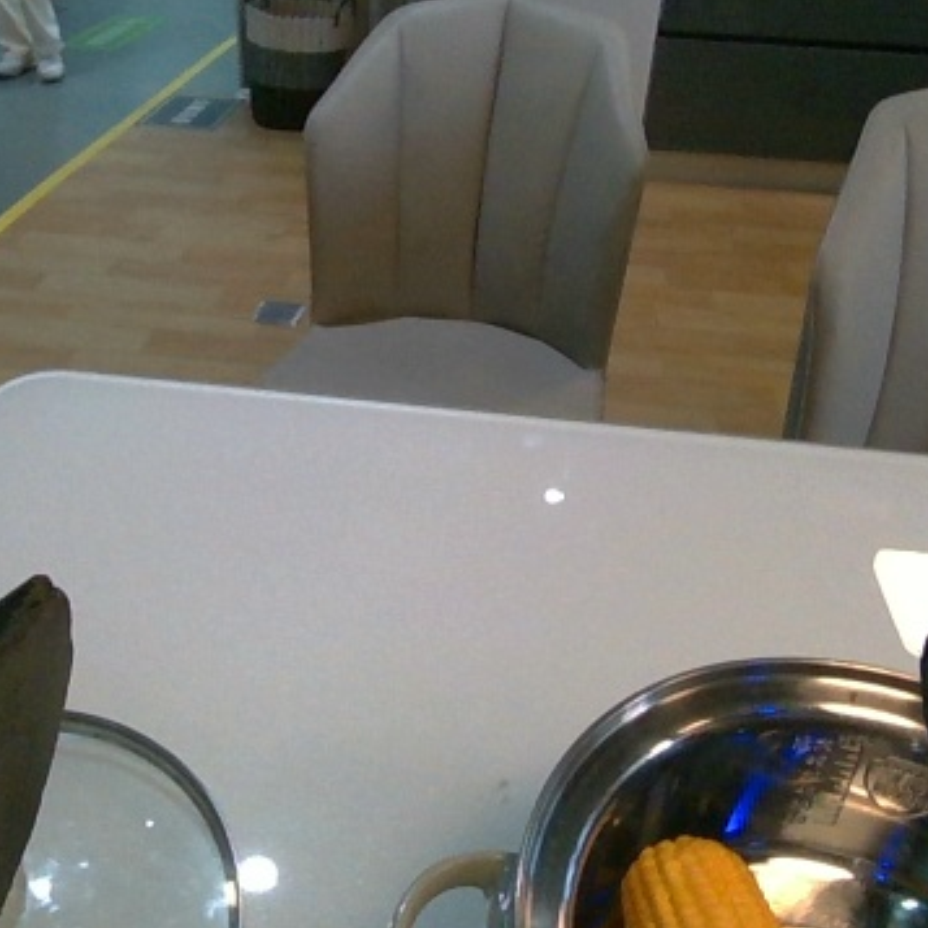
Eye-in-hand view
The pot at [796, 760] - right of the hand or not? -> yes
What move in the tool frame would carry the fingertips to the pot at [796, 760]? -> right: 13.5 centimetres; down: 22.9 centimetres; forward: 18.2 centimetres
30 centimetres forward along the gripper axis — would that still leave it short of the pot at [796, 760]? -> no
